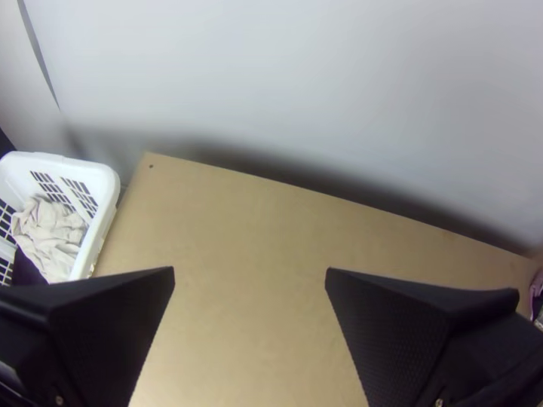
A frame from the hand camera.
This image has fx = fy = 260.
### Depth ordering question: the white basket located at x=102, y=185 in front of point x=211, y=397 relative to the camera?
no

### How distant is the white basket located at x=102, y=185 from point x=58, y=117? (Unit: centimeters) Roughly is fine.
43 cm

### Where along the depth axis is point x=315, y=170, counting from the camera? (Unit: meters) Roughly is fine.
0.54 m

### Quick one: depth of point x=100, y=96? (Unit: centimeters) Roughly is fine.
45 cm

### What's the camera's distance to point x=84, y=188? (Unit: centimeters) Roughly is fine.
38 cm

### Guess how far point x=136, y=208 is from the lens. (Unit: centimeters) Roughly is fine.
35 cm

